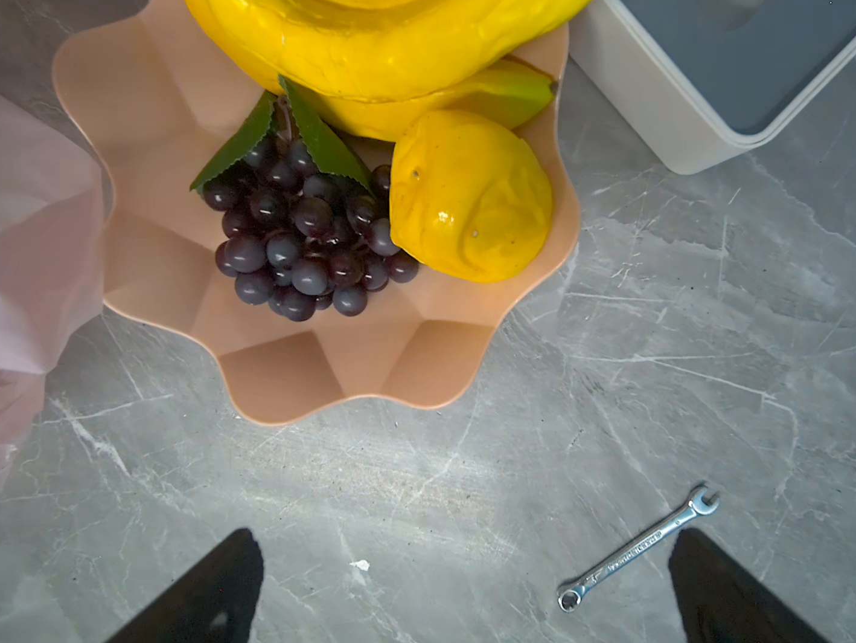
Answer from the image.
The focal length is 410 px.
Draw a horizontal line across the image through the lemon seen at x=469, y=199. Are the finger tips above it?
No.
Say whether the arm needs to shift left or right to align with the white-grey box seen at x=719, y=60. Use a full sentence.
Measured against the claw, the white-grey box seen at x=719, y=60 lies right.
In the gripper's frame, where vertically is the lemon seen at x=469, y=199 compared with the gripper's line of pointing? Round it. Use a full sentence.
From the hand camera's perspective, the lemon seen at x=469, y=199 is offset from the gripper centerline by 0.05 m up.
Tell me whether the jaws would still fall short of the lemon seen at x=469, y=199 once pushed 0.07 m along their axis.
Yes.
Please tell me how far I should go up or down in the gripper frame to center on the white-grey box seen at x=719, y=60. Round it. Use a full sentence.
In the gripper's frame, the white-grey box seen at x=719, y=60 sits relative to its pointing line, up or down, at 0.11 m up.
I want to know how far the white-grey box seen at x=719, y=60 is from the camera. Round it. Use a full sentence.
The white-grey box seen at x=719, y=60 appears at a camera distance of 0.20 m.
